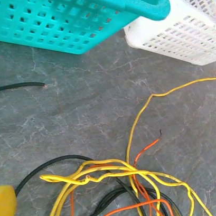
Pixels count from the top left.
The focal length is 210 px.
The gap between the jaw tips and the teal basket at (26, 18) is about 15cm.
